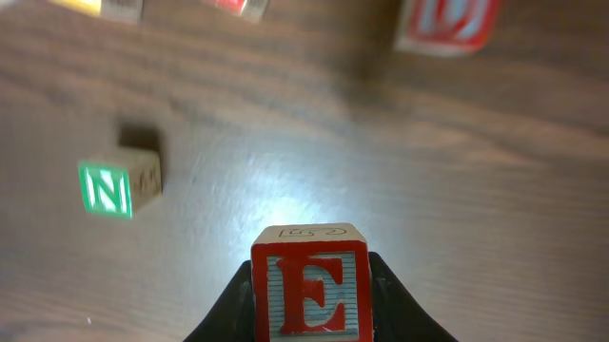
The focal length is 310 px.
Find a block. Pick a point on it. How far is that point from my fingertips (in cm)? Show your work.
Where the fingertips would meet: at (300, 282), depth ≈ 9.5 cm
Block: at (309, 257), depth ≈ 7.8 cm
Ahead = object depth − fingertip depth = 7.8 − 9.5 = -1.7 cm
Right of the fingertips ≈ 0.2 cm
Down from the fingertips ≈ -1.3 cm
Total distance = √(ahead² + right² + down²) = √((-1.7)² + 0.2² + (-1.3)²) = 2.1 cm
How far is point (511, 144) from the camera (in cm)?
16.0
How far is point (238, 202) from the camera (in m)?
0.194
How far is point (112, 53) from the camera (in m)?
0.174
